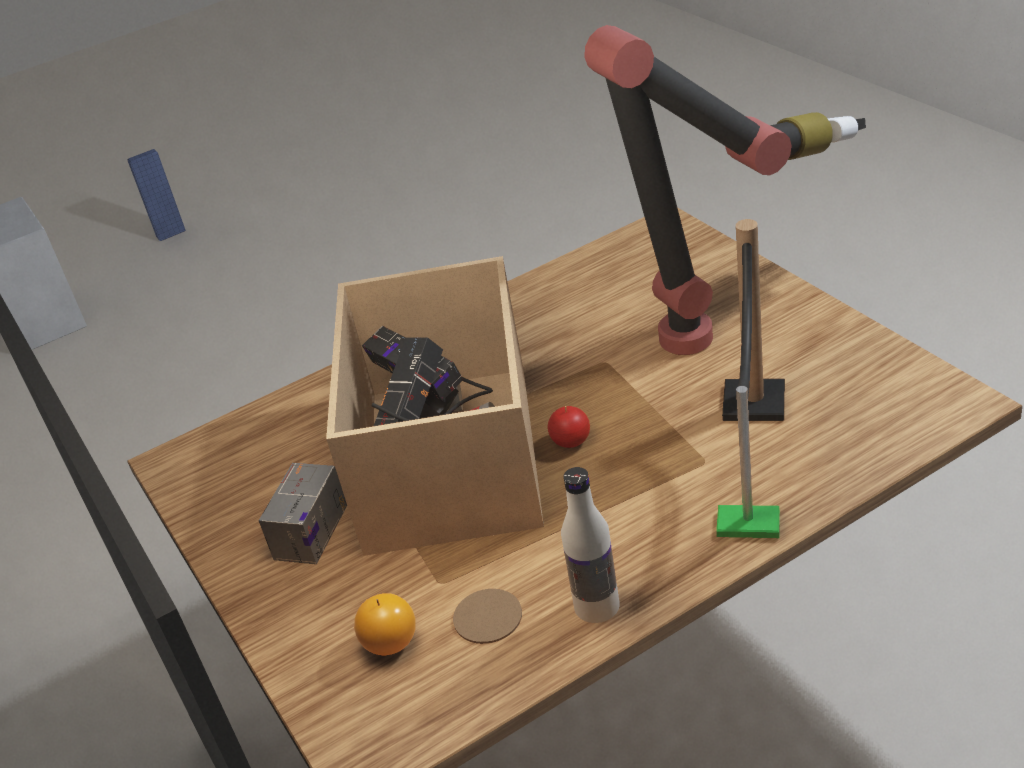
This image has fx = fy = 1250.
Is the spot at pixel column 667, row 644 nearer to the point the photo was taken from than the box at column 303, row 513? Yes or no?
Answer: No.
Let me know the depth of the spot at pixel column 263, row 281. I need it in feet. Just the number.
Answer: 12.3
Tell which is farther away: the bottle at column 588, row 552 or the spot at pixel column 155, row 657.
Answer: spot at pixel column 155, row 657
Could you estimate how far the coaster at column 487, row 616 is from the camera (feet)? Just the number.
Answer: 5.4
